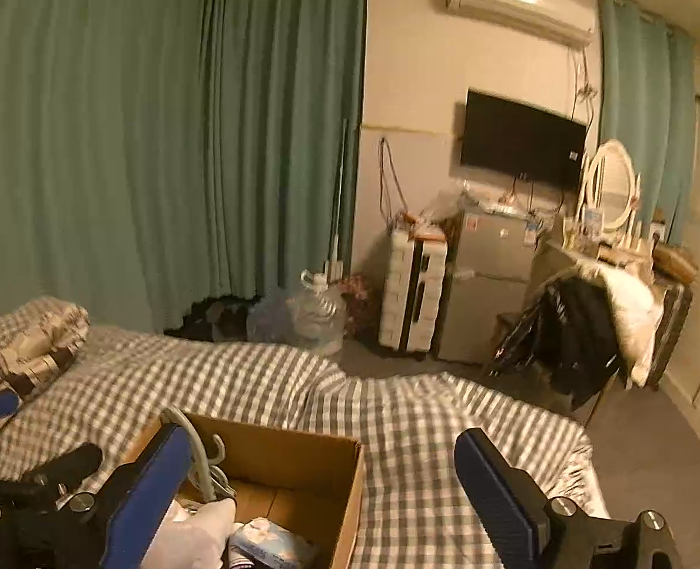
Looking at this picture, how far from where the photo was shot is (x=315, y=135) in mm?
1995

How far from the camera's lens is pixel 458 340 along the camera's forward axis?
182.1cm

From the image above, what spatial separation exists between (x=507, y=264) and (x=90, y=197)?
186.4 centimetres

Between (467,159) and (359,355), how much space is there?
1.216 m

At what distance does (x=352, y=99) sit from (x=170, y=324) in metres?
1.618

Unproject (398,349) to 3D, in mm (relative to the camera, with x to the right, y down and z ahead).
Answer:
(257, 335, 1861)

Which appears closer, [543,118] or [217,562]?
[217,562]

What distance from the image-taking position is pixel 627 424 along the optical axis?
1.405 metres

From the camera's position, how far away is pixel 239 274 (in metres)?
2.305

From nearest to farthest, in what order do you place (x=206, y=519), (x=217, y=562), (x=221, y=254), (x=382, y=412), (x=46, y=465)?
(x=46, y=465) < (x=217, y=562) < (x=206, y=519) < (x=382, y=412) < (x=221, y=254)

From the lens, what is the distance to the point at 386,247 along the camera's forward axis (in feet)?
6.908

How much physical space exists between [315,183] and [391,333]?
38.30 inches

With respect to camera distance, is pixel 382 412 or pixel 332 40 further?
pixel 332 40

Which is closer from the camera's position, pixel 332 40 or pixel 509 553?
pixel 509 553

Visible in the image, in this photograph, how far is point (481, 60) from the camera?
5.481ft

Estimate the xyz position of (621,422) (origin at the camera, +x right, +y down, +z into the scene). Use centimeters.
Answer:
(146.9, 66.5, 142.1)

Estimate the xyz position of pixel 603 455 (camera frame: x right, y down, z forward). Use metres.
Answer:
(1.189, 0.727, 1.230)

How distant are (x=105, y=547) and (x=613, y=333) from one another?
117.0 cm

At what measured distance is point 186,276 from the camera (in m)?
1.984

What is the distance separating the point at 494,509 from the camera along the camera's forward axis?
0.084 meters

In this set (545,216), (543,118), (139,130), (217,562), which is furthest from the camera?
(545,216)

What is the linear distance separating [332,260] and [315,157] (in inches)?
24.72

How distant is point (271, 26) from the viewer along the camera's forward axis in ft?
5.735
